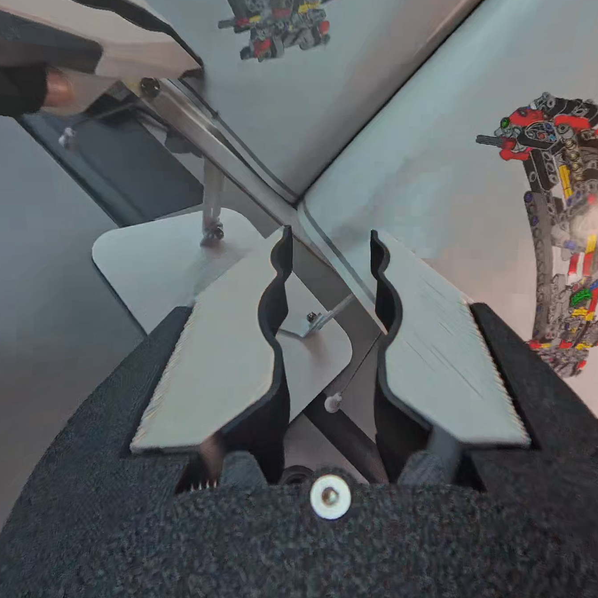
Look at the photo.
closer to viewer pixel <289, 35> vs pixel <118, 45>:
pixel <118, 45>
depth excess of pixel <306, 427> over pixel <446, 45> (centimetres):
15.2
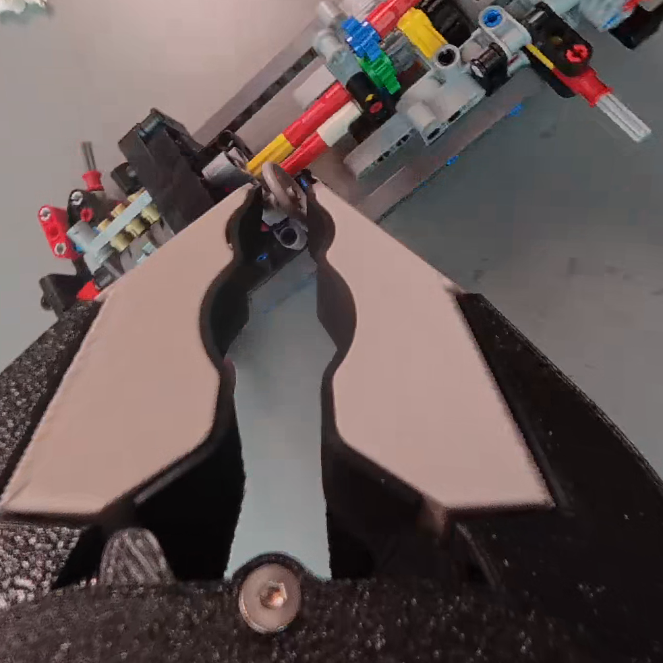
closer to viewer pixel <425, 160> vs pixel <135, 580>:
pixel <135, 580>
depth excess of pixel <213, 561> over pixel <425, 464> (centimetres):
14.1
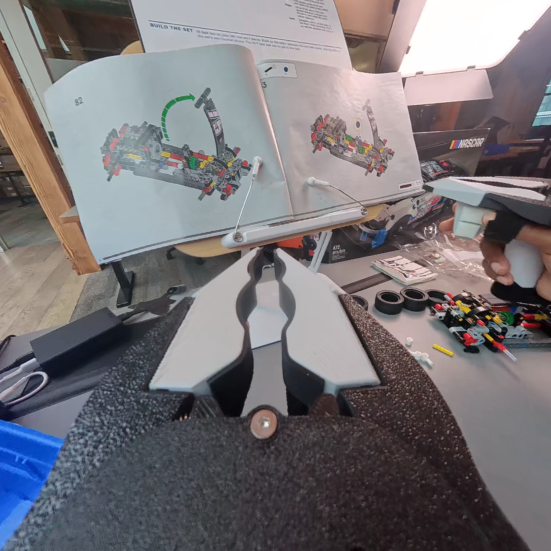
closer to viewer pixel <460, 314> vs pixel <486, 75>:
pixel <460, 314>
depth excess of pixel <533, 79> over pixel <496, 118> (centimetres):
101.8
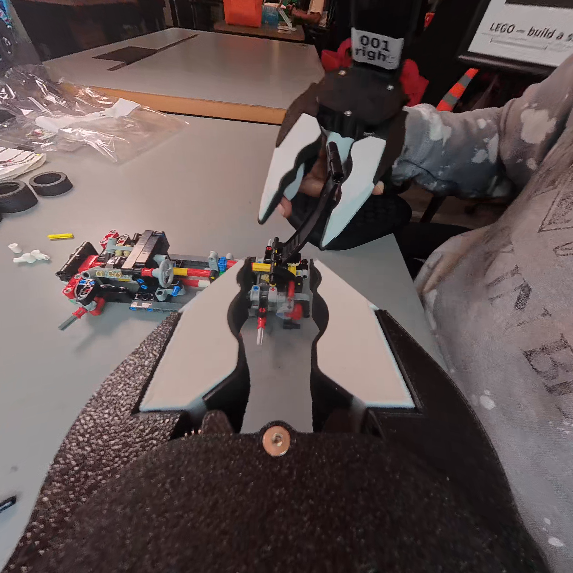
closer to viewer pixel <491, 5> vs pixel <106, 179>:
pixel <106, 179>
